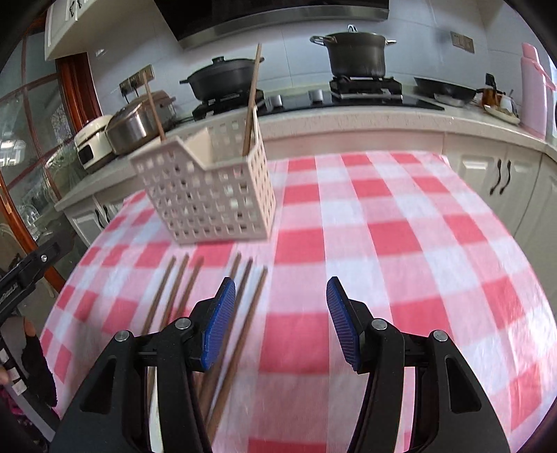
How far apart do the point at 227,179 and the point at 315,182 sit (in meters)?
0.185

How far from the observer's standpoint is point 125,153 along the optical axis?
2.199 feet

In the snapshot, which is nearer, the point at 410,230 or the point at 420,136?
the point at 410,230

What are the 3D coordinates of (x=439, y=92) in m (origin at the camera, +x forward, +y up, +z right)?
(0.528, 0.537, 0.622)

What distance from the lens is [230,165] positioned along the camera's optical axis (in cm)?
19.8

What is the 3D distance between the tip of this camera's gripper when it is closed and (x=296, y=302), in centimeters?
6.9

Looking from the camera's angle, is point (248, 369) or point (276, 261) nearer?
point (248, 369)

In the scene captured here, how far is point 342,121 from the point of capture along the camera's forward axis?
1.237 feet

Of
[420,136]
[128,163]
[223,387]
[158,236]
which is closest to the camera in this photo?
[223,387]

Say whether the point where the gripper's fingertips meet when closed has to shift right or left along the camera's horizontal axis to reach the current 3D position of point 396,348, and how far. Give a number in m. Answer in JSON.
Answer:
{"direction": "right", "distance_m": 0.040}

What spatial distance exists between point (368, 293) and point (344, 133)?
13.65 inches

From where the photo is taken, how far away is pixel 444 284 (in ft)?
0.530

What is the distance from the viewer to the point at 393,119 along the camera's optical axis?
358 millimetres

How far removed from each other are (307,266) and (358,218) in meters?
0.097

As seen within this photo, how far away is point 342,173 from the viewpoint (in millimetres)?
362

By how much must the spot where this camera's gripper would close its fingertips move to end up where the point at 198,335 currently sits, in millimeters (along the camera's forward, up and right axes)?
(-56, -5, -33)

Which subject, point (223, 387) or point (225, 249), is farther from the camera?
point (225, 249)

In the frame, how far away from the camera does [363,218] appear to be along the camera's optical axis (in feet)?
0.853

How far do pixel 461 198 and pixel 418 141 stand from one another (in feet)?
0.686

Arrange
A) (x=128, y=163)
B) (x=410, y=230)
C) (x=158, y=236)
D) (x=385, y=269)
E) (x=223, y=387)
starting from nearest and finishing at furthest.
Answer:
(x=223, y=387) < (x=385, y=269) < (x=410, y=230) < (x=158, y=236) < (x=128, y=163)

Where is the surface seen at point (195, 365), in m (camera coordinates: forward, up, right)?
(0.062, -0.048, -0.030)

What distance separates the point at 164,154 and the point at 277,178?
229mm

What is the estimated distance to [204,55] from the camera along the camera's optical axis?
0.712m

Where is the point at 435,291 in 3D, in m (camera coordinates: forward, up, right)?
(0.160, -0.058, 0.149)

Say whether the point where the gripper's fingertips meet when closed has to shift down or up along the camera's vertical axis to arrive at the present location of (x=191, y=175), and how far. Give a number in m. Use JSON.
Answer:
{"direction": "up", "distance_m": 0.094}

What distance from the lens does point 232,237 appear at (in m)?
0.264

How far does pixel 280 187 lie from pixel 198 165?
184mm
